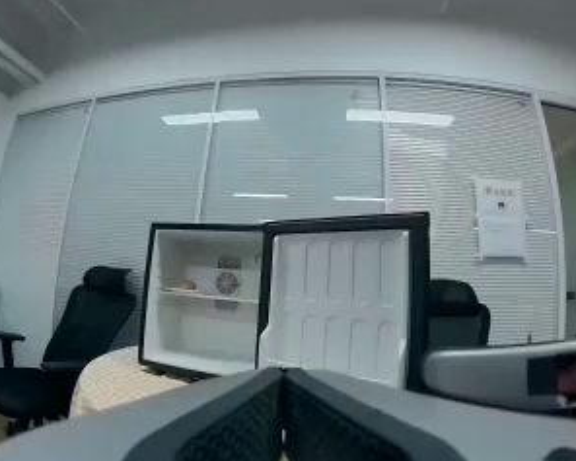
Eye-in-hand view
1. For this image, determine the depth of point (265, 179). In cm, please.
It's 173 cm away.
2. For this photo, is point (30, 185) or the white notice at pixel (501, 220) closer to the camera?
It looks like the white notice at pixel (501, 220) is nearer.
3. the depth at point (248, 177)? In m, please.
The camera is 1.74 m from point (248, 177).
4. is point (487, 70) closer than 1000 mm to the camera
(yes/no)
No
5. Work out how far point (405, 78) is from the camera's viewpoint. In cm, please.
174 cm or so.
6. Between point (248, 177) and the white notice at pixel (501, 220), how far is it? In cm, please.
Best guess: 153 cm.
